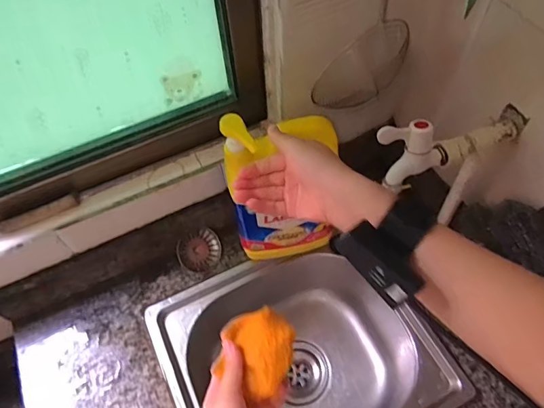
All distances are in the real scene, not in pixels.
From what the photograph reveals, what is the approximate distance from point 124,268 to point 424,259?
1.659 feet

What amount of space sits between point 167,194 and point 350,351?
452 millimetres

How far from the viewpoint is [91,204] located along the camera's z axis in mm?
604

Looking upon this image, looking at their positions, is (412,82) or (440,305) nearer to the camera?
(440,305)

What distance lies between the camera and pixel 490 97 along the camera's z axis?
1.745 feet

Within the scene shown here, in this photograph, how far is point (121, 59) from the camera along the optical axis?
529 mm

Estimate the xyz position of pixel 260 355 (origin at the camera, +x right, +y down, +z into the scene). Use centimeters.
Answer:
(-1.2, 15.5, 42.5)

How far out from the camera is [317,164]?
0.388 m

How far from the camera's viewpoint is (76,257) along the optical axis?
0.632 m

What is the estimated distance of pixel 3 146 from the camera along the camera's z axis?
1.768 ft

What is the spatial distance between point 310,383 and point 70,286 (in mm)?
458

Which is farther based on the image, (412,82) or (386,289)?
(412,82)

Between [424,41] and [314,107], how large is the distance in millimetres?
187

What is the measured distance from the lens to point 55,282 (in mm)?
642

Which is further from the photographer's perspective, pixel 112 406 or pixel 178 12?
pixel 112 406

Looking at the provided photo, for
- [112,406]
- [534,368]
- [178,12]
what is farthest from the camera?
[112,406]

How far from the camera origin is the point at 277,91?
592 mm

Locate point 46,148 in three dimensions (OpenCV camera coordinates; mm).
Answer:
(-308, -76, 568)

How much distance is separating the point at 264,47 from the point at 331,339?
54.4cm

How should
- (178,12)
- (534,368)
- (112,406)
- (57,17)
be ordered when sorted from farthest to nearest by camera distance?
1. (112,406)
2. (178,12)
3. (57,17)
4. (534,368)

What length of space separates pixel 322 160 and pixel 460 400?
42.7 cm

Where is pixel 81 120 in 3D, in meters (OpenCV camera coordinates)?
(-0.260, -0.113, 0.565)

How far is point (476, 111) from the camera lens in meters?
0.563
